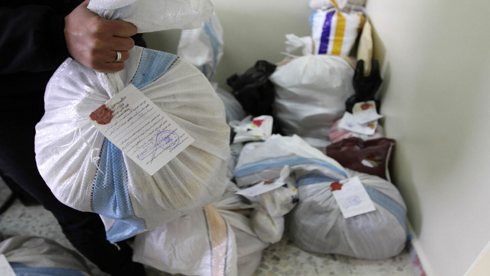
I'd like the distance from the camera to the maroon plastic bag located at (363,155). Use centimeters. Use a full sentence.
The distance between the lens and the maroon plastic bag located at (363,155) is 97.9 cm.
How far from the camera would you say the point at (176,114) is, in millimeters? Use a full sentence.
Seen from the camera, the point at (176,114) lies at a depth of 606 mm.
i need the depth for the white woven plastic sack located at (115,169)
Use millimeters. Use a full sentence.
In this image, the depth of the white woven plastic sack located at (115,169) is roughly 599 mm.
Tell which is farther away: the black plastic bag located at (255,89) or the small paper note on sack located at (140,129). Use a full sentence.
Between the black plastic bag located at (255,89) and the small paper note on sack located at (140,129), the more distant from the lens is the black plastic bag.
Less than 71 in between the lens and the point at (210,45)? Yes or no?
yes
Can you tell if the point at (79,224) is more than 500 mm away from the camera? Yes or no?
yes
